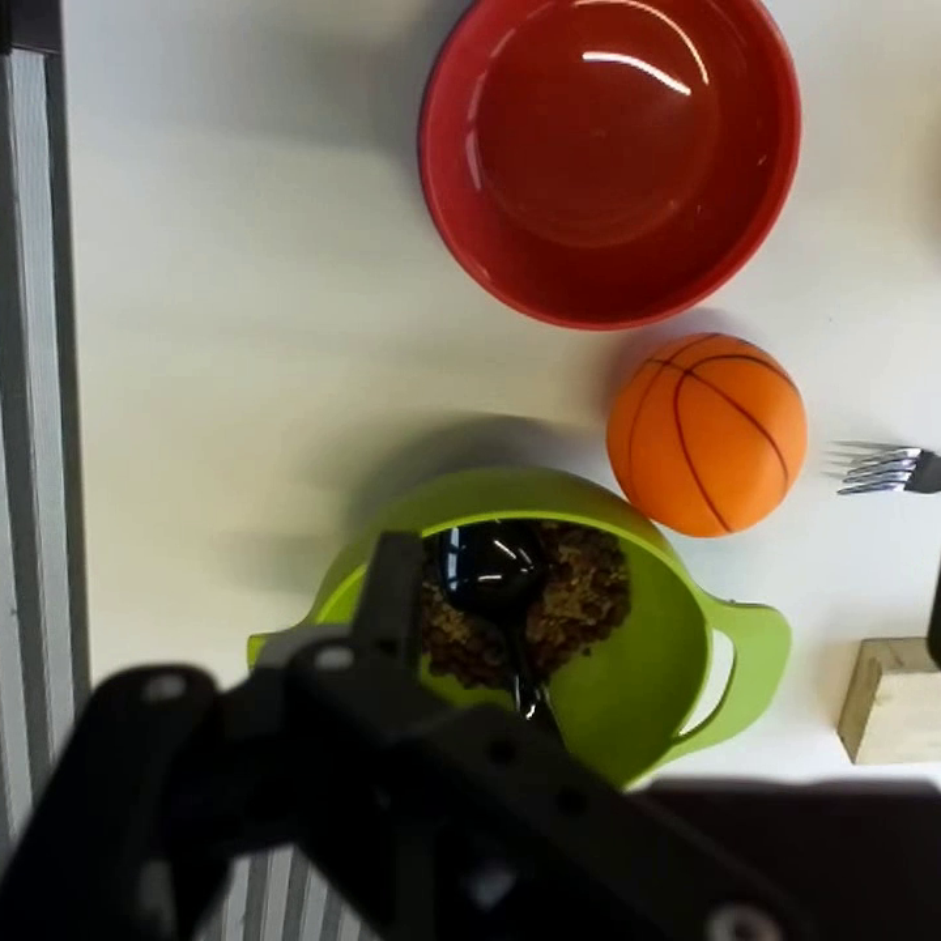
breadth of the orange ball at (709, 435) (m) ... 0.09
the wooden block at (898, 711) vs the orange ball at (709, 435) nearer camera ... orange ball
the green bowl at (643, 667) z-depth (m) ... 0.49
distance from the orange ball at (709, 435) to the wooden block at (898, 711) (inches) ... 10
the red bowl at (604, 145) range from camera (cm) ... 40
